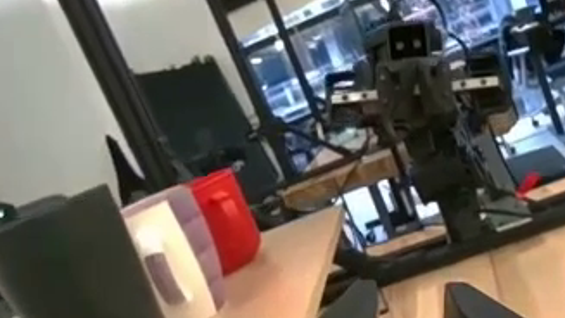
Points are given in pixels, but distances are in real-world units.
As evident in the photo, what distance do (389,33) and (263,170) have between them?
165.5 cm

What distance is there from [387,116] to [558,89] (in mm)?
4976

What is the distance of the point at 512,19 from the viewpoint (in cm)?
459.6

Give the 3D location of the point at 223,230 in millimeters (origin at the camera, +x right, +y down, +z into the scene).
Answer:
(-54, 69, 545)

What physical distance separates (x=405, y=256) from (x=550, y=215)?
0.200m

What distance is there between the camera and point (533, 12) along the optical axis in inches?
177.41

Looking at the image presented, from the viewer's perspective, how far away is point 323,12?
16.155ft

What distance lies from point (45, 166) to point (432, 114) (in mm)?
4544

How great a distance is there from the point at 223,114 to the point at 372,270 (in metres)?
3.549

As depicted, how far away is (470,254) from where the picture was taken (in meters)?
0.712

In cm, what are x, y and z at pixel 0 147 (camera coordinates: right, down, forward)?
(-214.8, -7.0, 474.4)

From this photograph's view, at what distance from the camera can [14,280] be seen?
0.309 meters

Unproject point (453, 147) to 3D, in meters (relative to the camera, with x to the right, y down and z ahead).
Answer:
(0.216, -0.015, 0.692)

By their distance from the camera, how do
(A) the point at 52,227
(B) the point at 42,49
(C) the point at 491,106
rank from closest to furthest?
(A) the point at 52,227 → (C) the point at 491,106 → (B) the point at 42,49

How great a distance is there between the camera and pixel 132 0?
453.4 centimetres

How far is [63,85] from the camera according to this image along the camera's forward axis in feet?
14.783

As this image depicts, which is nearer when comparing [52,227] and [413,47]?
[52,227]

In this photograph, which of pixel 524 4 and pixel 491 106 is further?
pixel 524 4

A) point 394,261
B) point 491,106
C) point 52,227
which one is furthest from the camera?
point 394,261

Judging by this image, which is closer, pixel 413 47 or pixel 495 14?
pixel 413 47

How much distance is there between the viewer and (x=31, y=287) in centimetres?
30.8

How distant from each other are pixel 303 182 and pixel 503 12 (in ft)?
11.370

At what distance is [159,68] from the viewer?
15.083ft
